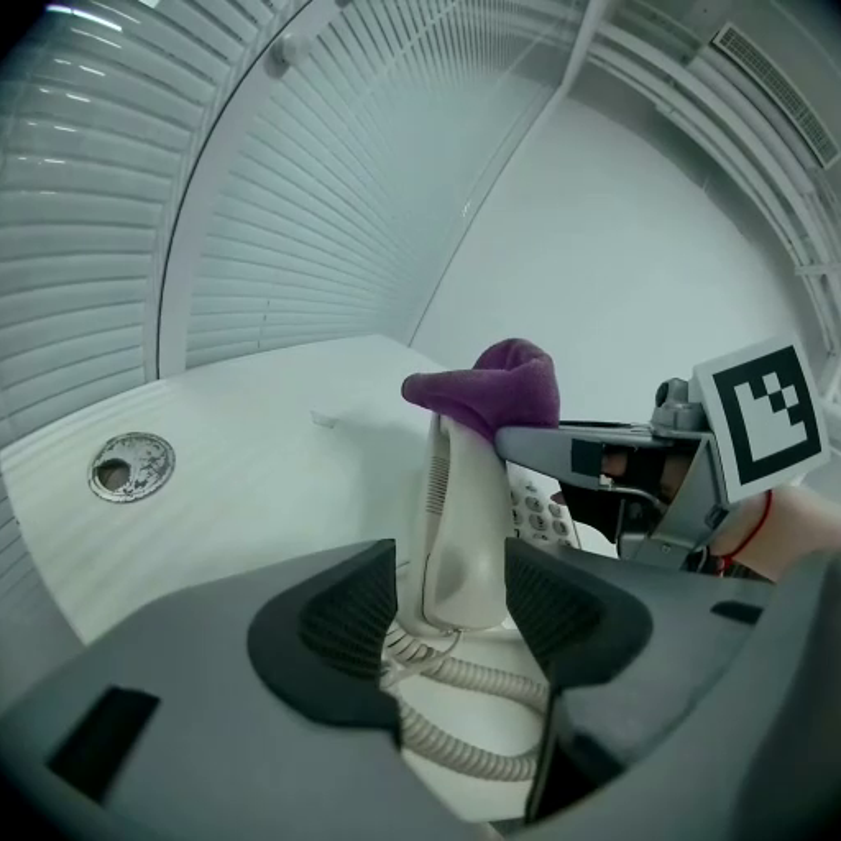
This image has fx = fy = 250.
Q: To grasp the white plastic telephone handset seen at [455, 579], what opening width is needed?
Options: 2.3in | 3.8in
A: 2.3in
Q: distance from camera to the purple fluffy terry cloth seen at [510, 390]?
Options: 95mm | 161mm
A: 161mm
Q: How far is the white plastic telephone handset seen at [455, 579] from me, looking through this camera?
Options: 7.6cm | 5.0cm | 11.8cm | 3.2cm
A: 11.8cm
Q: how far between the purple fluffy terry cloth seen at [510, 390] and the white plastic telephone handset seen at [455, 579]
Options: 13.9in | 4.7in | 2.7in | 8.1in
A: 4.7in
